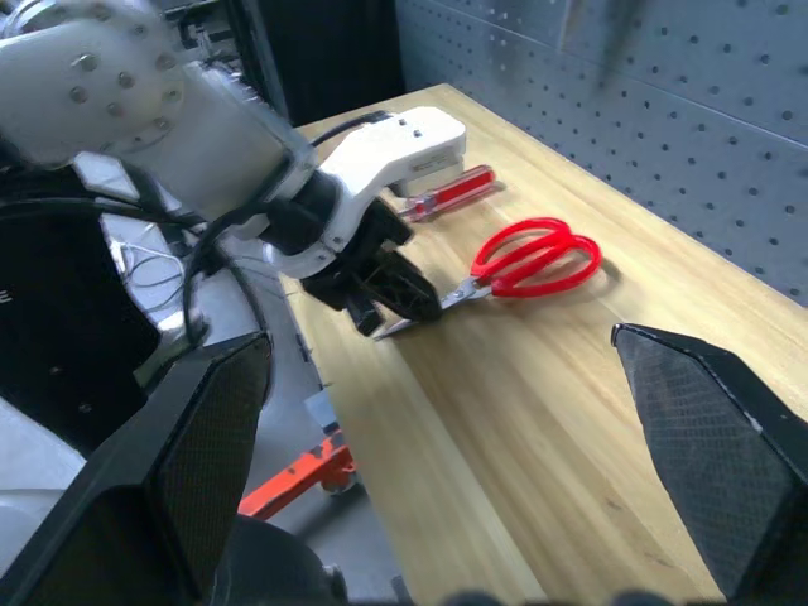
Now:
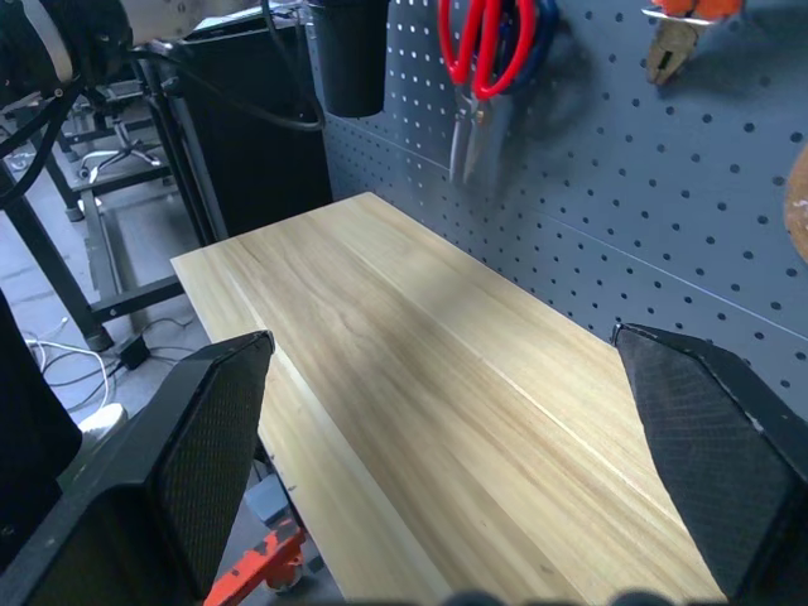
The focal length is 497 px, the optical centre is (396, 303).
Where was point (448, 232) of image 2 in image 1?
[532, 125]
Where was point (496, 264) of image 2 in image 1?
[586, 159]
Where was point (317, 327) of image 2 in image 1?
hidden
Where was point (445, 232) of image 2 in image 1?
[528, 125]
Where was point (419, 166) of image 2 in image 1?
[504, 42]
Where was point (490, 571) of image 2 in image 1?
[543, 497]
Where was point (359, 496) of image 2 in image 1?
[400, 400]
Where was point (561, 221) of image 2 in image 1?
[678, 95]
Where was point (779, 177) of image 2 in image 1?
out of view
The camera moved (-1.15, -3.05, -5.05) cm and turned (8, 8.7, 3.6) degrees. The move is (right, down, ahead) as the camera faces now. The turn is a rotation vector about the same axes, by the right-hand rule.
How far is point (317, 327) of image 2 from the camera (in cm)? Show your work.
Same point in image 1: hidden, so can't triangulate
Estimated depth ≈ 47.7 cm
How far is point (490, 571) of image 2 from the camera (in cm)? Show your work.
Same point in image 1: (543, 497)
Lens distortion: small
Corrected for the turn = (543, 497) rotated by (-8, -8.7, -3.6) degrees = (485, 566)
Disparity in x = 485 − 490 = -5 px, too small to triangulate
Estimated depth ≈ 28.4 cm
